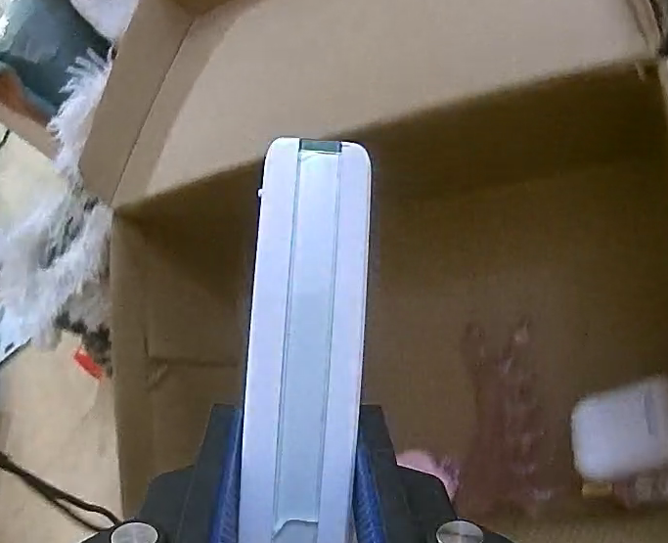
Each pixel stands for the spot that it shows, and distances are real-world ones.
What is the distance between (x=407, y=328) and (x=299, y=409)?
0.234 metres

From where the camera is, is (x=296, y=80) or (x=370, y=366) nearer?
(x=296, y=80)

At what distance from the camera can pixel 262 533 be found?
0.309ft

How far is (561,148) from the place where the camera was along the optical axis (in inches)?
10.23

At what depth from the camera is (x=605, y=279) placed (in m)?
0.275

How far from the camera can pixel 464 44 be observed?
231 millimetres

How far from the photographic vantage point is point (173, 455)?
0.320m

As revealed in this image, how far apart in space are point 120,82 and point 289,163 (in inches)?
11.12

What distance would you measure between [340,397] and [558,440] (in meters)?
0.215

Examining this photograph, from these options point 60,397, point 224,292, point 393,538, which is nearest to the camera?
point 393,538

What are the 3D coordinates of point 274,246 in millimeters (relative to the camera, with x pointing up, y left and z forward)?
(4, 10, 99)

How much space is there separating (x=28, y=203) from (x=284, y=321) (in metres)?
2.229

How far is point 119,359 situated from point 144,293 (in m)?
0.042

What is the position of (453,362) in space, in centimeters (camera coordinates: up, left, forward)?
(-4.8, -6.3, 31.1)

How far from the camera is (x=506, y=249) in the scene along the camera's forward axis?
303mm

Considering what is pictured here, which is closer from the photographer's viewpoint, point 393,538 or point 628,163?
point 393,538

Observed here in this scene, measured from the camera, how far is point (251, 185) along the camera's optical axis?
0.950 feet

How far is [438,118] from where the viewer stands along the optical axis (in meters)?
0.227

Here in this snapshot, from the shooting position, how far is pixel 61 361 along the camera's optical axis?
4.518 feet

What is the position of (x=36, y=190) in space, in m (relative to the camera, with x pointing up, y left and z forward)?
(0.305, 1.106, 2.041)

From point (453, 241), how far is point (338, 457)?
0.236 m

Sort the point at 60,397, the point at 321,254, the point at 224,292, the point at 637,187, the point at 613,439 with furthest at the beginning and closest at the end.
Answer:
the point at 60,397 → the point at 224,292 → the point at 637,187 → the point at 613,439 → the point at 321,254

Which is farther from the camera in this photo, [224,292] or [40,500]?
[40,500]
